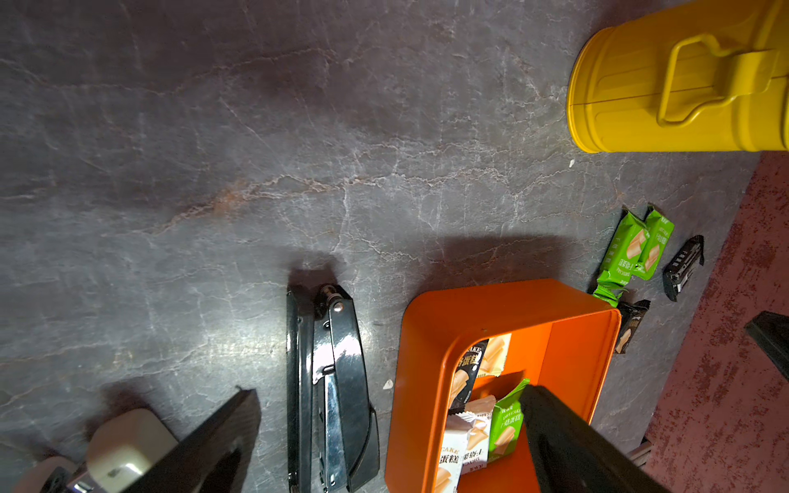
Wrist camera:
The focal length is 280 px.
forward end effector travel left to the black stapler: 5.2 centimetres
planar fingertip move to the yellow pen bucket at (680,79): Right 17.2 centimetres, up 9.6 centimetres
remaining stroke from fingertips to the yellow pen bucket: 12.5 centimetres
the black stapler left/right of gripper: Left
